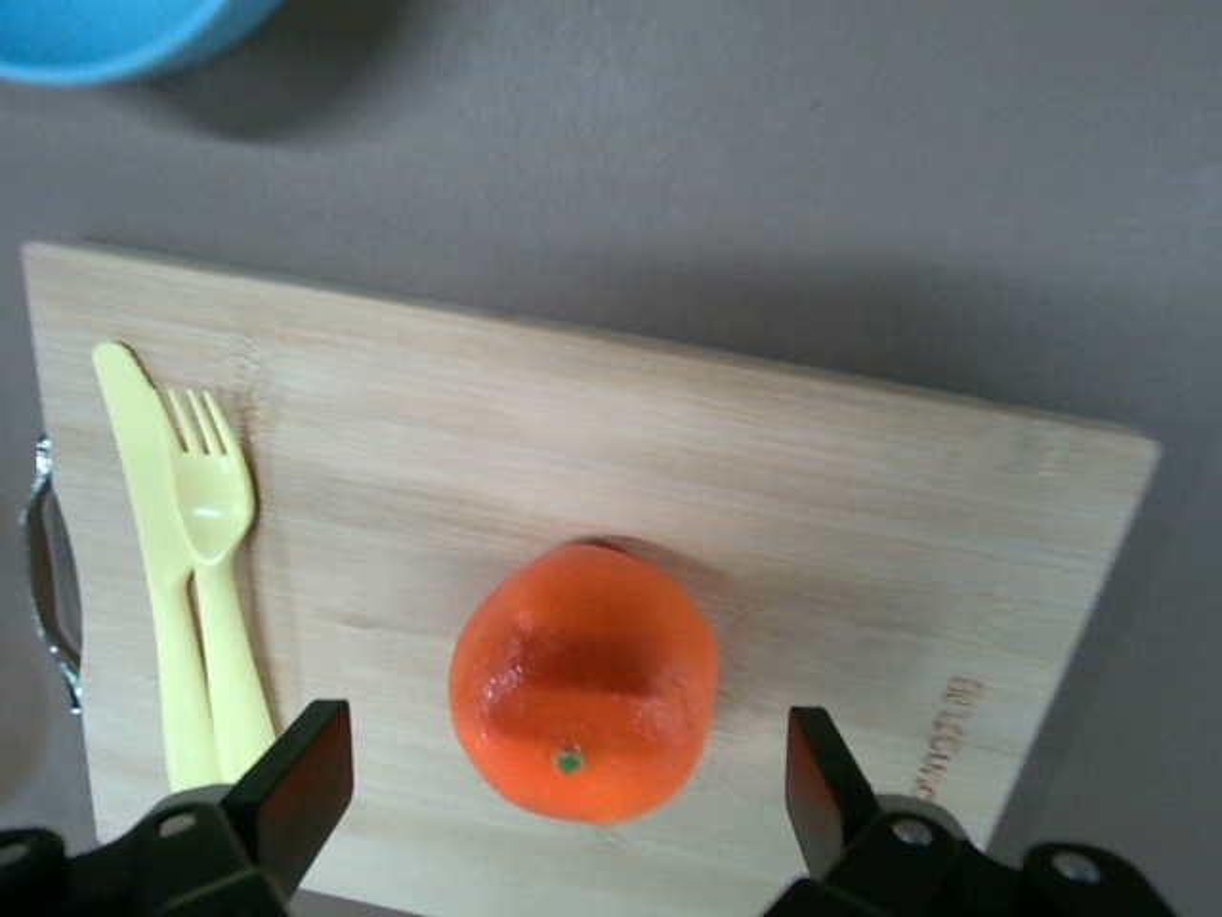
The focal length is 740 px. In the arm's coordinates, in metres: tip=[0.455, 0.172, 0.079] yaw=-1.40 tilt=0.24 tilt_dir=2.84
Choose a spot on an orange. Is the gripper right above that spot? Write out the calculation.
Orange: pixel (583, 667)
Where the gripper would land: (585, 689)
Offset right in the picture ≈ 0.000 m
Offset up in the picture ≈ 0.005 m
Picture right, in the arm's axes = (cos(yaw), sin(yaw)) = (cos(-1.40), sin(-1.40)) = (0.170, -0.985)
Picture up, in the arm's axes = (-sin(yaw), cos(yaw)) = (0.985, 0.170)
Move = offset right * picture right + offset up * picture up = 0.000 * (0.170, -0.985) + 0.005 * (0.985, 0.170) = (0.005, 0.001) m
New position = tip + move = (0.455, 0.172) + (0.005, 0.001) = (0.460, 0.173) m
Distance to move = sqrt(0.005^2 + 0.001^2) = 0.005 m
Lined up (within 0.02 m)? 0.005 < 0.02, so yes
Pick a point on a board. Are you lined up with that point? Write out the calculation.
Board: pixel (892, 553)
Where the gripper would land: (585, 689)
Offset right in the picture ≈ 0.085 m
Offset up in the picture ≈ 0.017 m
Picture right, in the arm's axes = (cos(yaw), sin(yaw)) = (cos(-1.40), sin(-1.40)) = (0.170, -0.985)
Picture up, in the arm's axes = (-sin(yaw), cos(yaw)) = (0.985, 0.170)
Move = offset right * picture right + offset up * picture up = 0.085 * (0.170, -0.985) + 0.017 * (0.985, 0.170) = (0.031, -0.081) m
New position = tip + move = (0.455, 0.172) + (0.031, -0.081) = (0.486, 0.091) m
Distance to move = sqrt(0.031^2 + (-0.081)^2) = 0.087 m
Lined up (within 0.02 m)? 0.087 >= 0.02, so no
